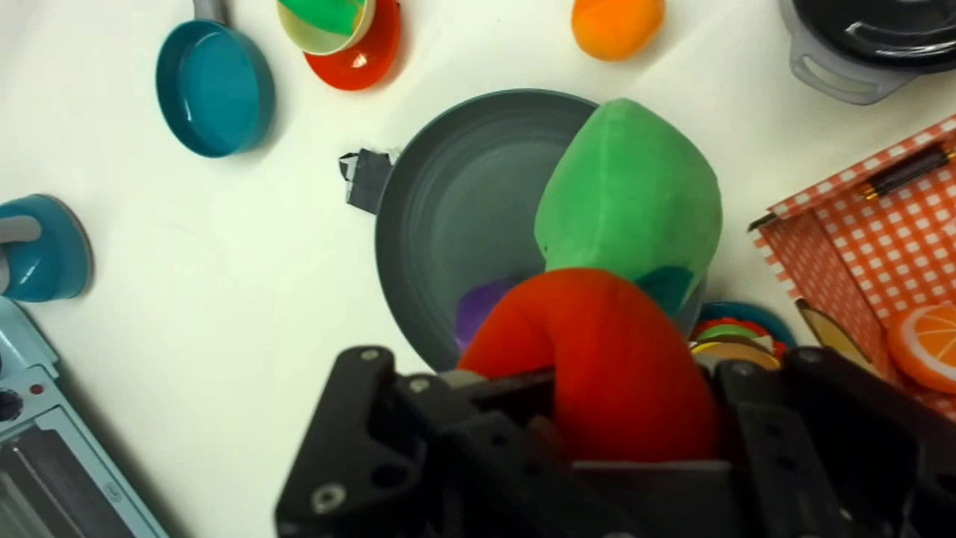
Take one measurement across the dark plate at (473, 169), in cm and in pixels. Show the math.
Real size ≈ 22.4 cm
Edges: (422, 356), (508, 91)
Size in pixels = sqrt((508 - 422)^2 + (356 - 91)^2) = 279 px
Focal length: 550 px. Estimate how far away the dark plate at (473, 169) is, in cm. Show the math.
Depth = focal length * real size / size in pixels = 550 * 22.4 / 279 = 44.2 cm
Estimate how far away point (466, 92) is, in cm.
42.1
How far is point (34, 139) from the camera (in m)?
0.607
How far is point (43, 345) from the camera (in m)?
0.692
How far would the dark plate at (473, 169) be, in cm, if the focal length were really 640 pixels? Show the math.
Depth = focal length * real size / size in pixels = 640 * 22.4 / 279 = 51.4 cm
